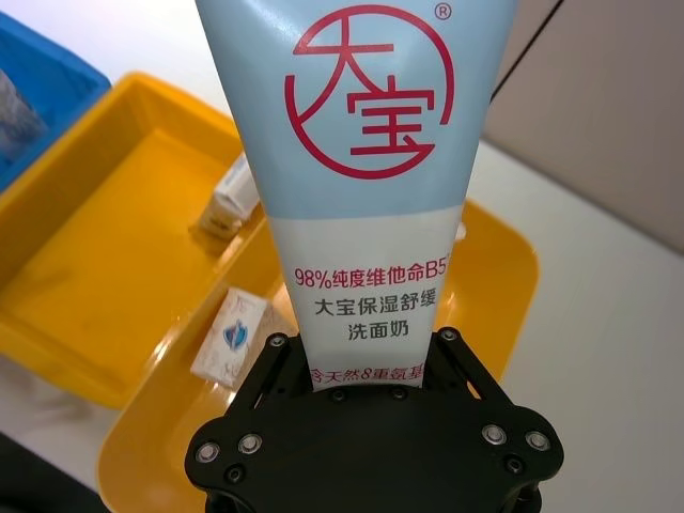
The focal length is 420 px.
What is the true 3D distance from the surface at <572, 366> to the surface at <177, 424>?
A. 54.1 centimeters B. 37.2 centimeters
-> B.
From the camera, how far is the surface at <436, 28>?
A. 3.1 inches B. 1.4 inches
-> A.
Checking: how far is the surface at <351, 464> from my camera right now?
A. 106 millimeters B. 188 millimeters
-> A.
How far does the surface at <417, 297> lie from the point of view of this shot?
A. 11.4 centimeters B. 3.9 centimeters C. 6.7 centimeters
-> A.
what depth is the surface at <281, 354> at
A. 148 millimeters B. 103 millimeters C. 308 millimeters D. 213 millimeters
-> A.
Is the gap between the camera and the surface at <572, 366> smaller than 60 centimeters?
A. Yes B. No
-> A.
